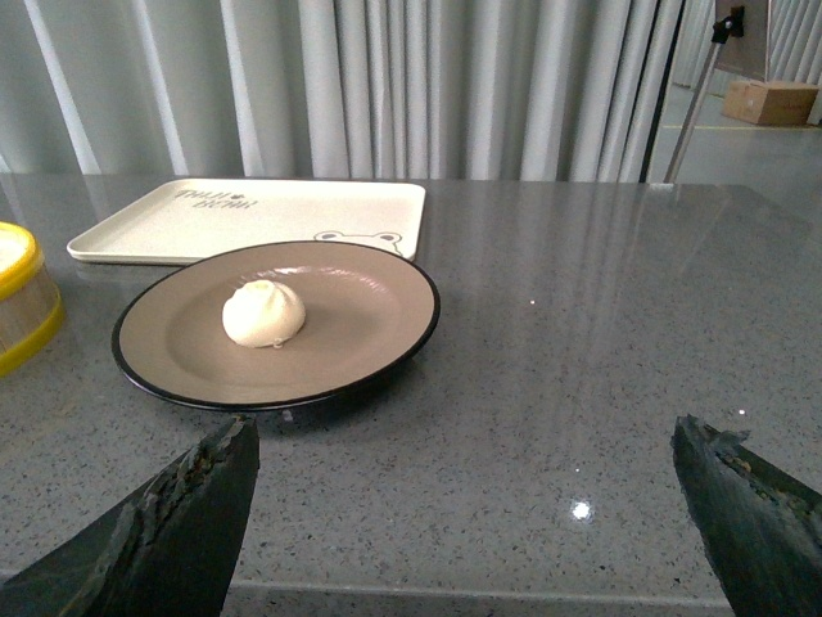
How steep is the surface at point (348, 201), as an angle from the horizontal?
4°

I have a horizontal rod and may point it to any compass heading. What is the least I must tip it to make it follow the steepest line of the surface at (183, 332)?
29°

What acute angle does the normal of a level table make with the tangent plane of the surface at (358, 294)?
68°

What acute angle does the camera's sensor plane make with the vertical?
29°

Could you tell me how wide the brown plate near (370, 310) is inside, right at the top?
0.202 metres

